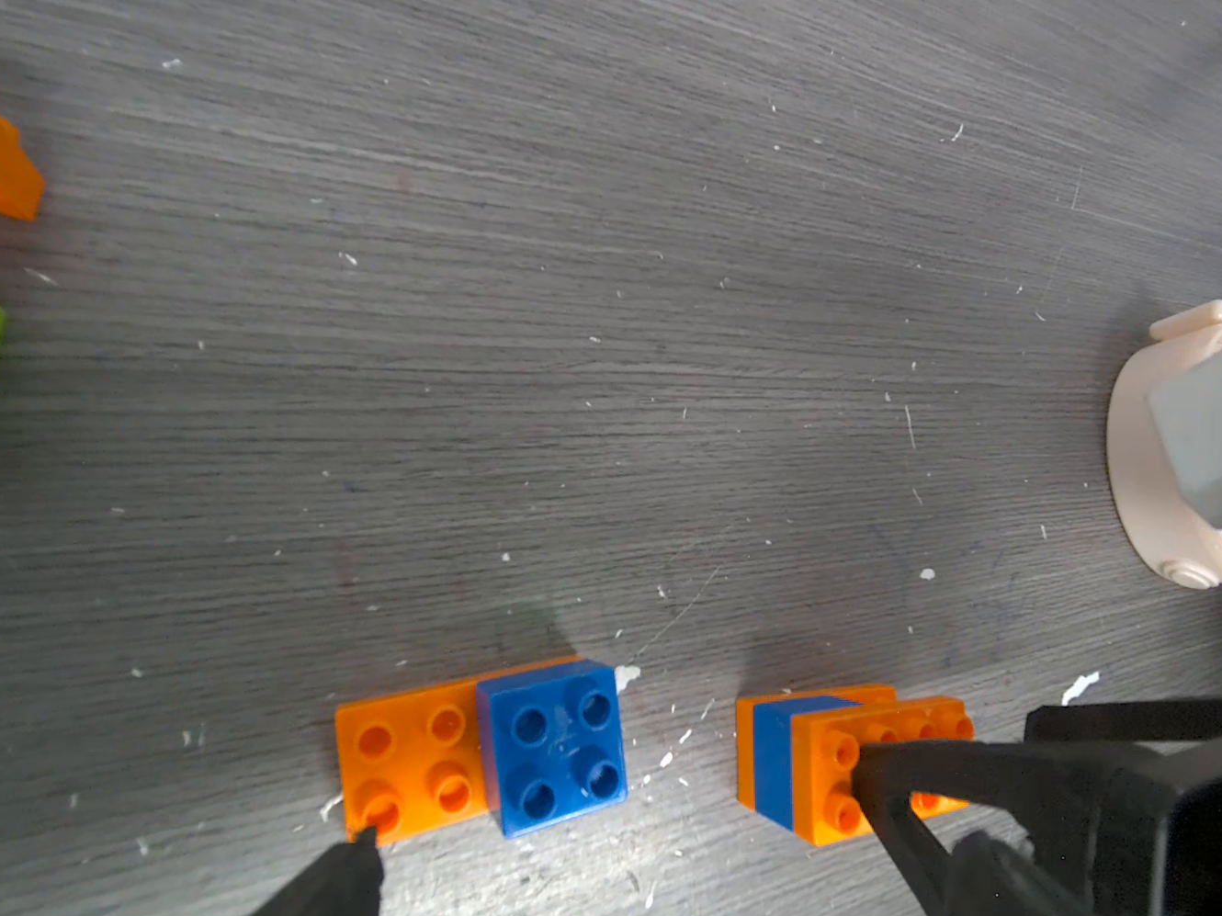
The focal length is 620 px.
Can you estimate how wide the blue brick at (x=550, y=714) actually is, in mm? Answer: About 33 millimetres.
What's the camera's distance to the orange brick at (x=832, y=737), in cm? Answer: About 16.7 centimetres.
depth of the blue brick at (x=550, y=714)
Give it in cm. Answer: About 14.4 centimetres.
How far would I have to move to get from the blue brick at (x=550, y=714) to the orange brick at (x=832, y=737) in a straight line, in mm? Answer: About 77 millimetres.
